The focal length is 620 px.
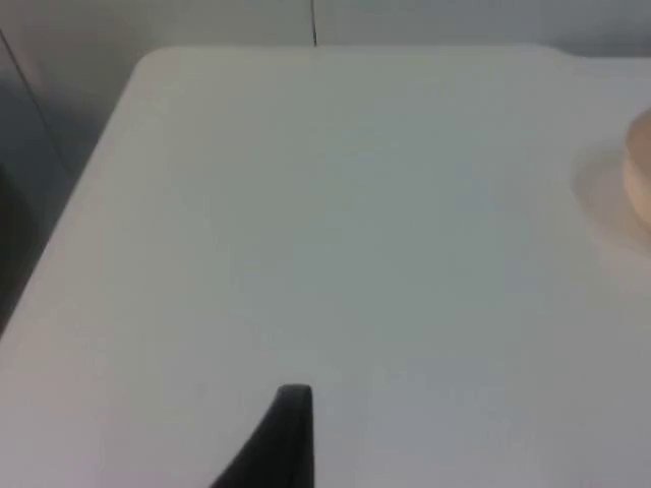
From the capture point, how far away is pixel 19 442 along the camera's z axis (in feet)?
1.390

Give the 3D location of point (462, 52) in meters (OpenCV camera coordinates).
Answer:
(0.158, -0.242, 0.749)

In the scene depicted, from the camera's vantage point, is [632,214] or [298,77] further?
[298,77]

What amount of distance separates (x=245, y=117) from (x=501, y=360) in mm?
382

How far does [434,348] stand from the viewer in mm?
468

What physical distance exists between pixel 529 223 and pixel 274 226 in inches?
8.90

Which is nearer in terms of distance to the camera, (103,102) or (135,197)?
(135,197)

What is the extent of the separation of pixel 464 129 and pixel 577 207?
14.8 centimetres

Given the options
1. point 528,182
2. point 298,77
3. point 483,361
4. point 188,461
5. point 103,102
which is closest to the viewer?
point 188,461

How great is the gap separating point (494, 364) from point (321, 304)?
13.9 centimetres

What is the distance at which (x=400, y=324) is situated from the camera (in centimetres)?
48.3

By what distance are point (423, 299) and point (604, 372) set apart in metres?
0.139

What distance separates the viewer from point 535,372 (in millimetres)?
450

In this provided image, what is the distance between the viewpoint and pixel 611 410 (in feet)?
1.405

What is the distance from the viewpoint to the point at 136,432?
425mm

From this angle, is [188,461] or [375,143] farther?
[375,143]

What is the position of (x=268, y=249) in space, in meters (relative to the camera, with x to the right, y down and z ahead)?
(-0.053, -0.005, 0.541)

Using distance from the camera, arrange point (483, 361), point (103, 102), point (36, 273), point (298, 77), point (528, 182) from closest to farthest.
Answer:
1. point (483, 361)
2. point (36, 273)
3. point (528, 182)
4. point (298, 77)
5. point (103, 102)

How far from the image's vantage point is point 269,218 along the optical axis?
568mm

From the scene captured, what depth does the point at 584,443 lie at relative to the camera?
1.356ft

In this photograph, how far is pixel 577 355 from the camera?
45.9 cm

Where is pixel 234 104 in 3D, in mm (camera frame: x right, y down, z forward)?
(-105, -167, 693)

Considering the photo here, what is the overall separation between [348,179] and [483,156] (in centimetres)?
13.7
